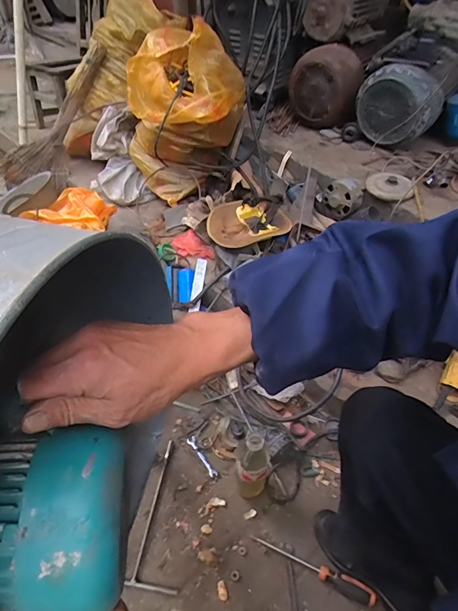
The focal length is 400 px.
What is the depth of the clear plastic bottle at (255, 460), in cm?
85.4
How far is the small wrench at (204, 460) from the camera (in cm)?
97.4
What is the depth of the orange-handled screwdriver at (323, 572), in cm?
79.6
